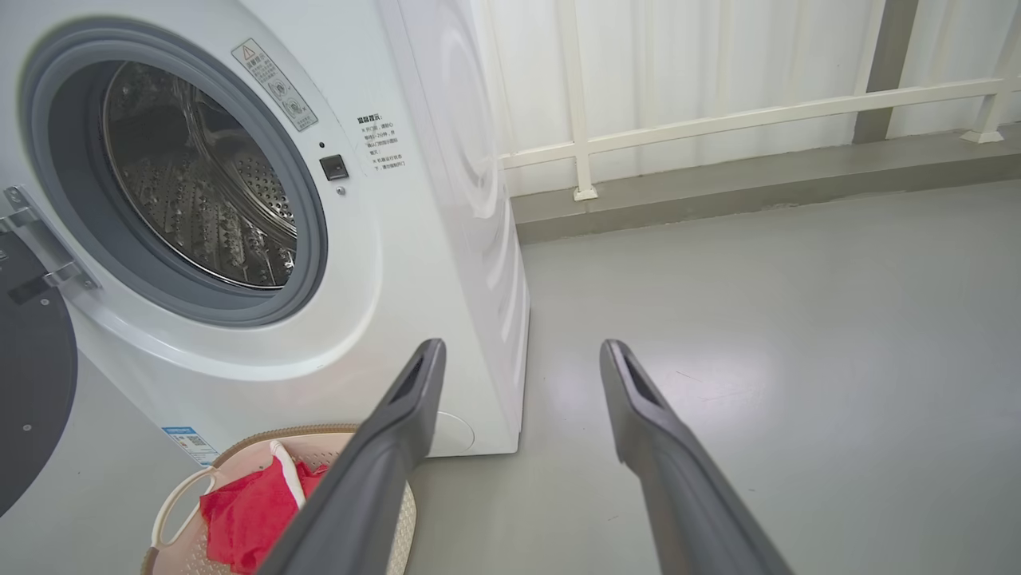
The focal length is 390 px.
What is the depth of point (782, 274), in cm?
84.5
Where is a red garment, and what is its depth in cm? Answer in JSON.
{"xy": [250, 508], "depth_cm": 47.4}
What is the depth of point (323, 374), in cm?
52.1
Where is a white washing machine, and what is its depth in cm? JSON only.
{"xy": [250, 162], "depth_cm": 71.3}
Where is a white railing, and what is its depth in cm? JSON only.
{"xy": [682, 130], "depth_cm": 114.6}
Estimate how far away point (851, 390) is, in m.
0.570
